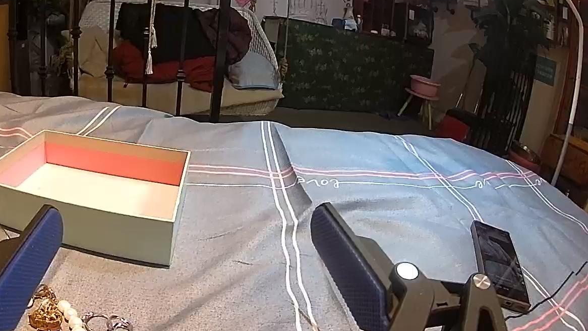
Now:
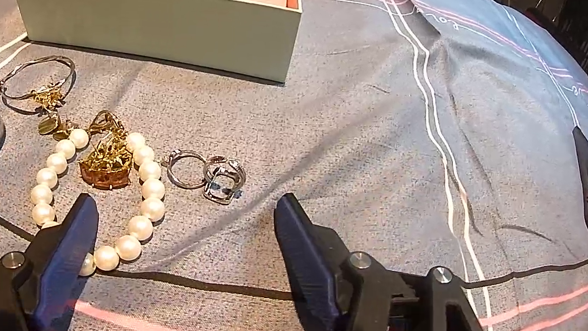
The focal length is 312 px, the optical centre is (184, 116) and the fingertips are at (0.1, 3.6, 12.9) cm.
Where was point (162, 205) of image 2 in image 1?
out of view
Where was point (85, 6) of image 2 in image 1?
[27, 206]
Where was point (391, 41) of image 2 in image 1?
[264, 218]
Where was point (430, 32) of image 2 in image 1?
[305, 201]
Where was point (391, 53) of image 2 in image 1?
[260, 230]
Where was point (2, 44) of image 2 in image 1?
out of view
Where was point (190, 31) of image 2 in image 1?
[100, 233]
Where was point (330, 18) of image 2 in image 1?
[216, 205]
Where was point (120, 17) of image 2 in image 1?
[52, 219]
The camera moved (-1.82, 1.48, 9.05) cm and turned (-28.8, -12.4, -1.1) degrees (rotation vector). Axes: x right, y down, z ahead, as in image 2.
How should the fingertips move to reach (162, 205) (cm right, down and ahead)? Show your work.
Same point in image 1: out of view, so can't triangulate
Estimated depth: about 12.0 cm
Right of the camera = (x - centre x) * depth / focal length = (162 - 184) * 12.0 / 312 = -0.8 cm
Down from the camera = (y - centre y) * depth / focal length = (205 - 116) * 12.0 / 312 = 3.4 cm
From the fingertips = (right, down, depth) - fingertips = (-0.8, 3.4, 12.0) - (0.1, 3.6, 12.9) = (-0.9, -0.2, -0.9) cm
Is that point where the fingertips would close? yes
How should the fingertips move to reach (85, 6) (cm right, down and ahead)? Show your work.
Same point in image 1: (27, 206)
Lens distortion: too large to triangulate
Estimated depth: about 18.5 cm
Right of the camera: about -6.3 cm
Down from the camera: about -7.1 cm
From the fingertips = (right, down, depth) - fingertips = (-6.3, -7.1, 18.5) - (0.1, 3.6, 12.9) = (-6.4, -10.7, 5.6) cm
Is that point where the fingertips would close? no
